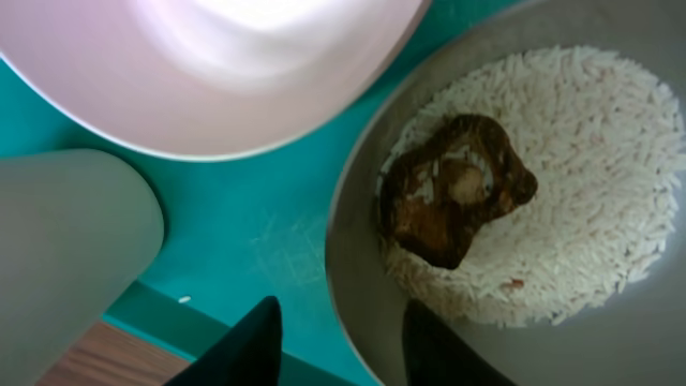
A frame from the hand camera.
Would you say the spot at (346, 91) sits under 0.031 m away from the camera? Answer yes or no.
No.

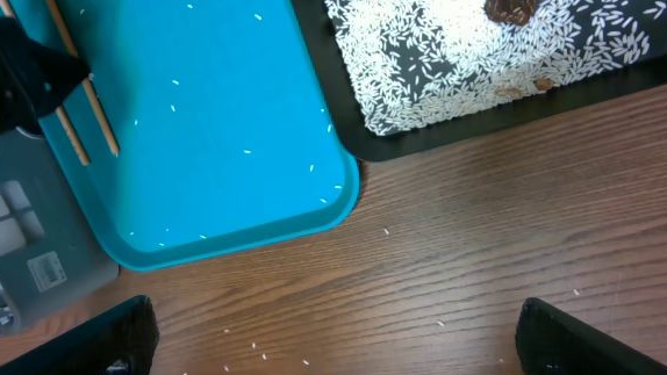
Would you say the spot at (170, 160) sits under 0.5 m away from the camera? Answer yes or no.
Yes.

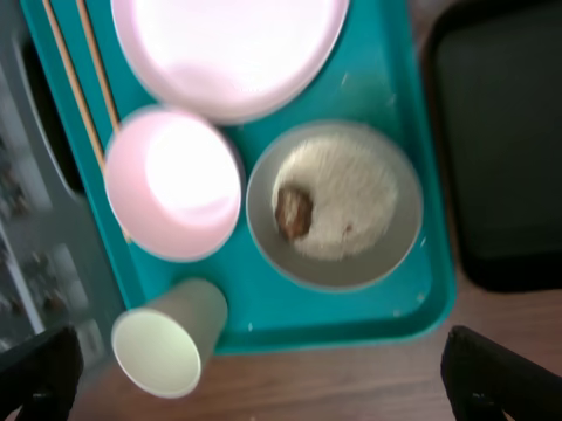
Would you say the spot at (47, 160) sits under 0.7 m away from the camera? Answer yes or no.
Yes.

